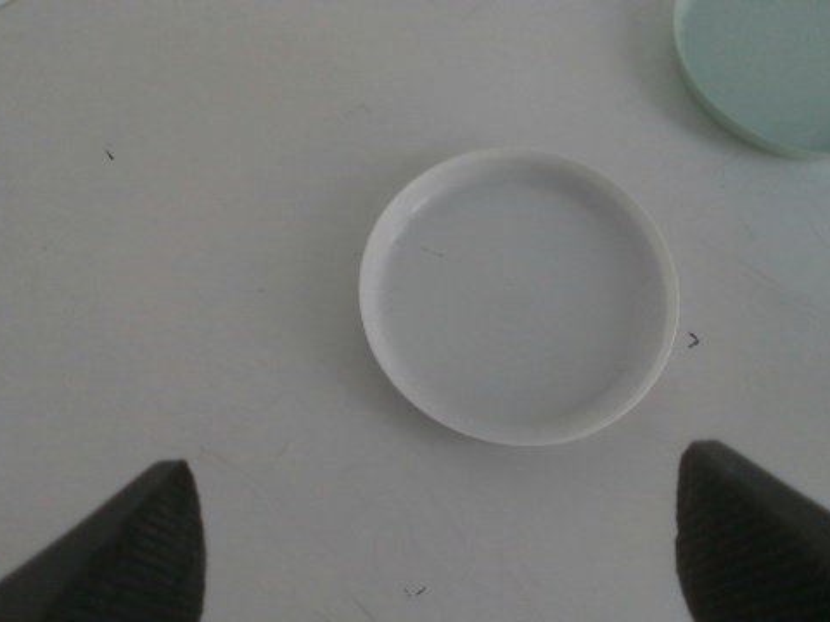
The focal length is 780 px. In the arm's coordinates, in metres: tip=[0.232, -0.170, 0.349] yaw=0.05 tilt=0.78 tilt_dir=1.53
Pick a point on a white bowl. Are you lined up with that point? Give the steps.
White bowl: at (517, 282)
Spot straight below the gripper: (385, 615)
Error right in the picture: about 0.084 m
Error up in the picture: about 0.192 m
Picture right, in the arm's axes = (cos(yaw), sin(yaw)) = (cos(0.05), sin(0.05)) = (0.999, 0.050)
Picture up, in the arm's axes = (-sin(yaw), cos(yaw)) = (-0.050, 0.999)
Move = error right * picture right + error up * picture up = 0.084 * (0.999, 0.050) + 0.192 * (-0.050, 0.999) = (0.074, 0.196) m
Goal = tip + move = (0.232, -0.170) + (0.074, 0.196) = (0.306, 0.026) m
Length of the move = sqrt(0.074^2 + 0.196^2) = 0.210 m
Lined up (within 0.02 m)? 0.210 >= 0.02, so no
